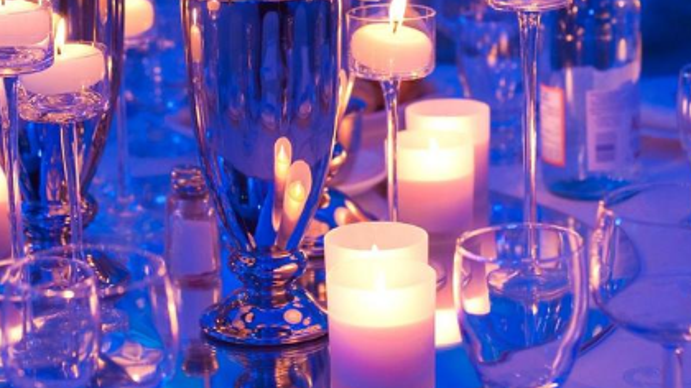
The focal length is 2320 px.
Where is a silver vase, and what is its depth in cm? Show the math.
Location: (265, 148)
Edges: (262, 0), (268, 342)
Apparent size = sqrt((268 - 262)^2 + (342 - 0)^2) = 342 px
Actual size: about 25.8 cm
Distance = focal length * actual size / apparent size = 2320 * 25.8 / 342 = 175.0 cm
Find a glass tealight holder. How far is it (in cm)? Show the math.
Location: (390, 64)
Edges: (387, 4), (392, 221)
Apparent size = sqrt((392 - 387)^2 + (221 - 4)^2) = 217 px
Actual size: about 17.3 cm
Distance = focal length * actual size / apparent size = 2320 * 17.3 / 217 = 185.0 cm
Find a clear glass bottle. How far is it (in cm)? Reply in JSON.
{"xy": [593, 50], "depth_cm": 220.9}
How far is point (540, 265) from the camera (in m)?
1.482
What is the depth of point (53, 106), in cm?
177.6
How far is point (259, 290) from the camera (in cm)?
178.8
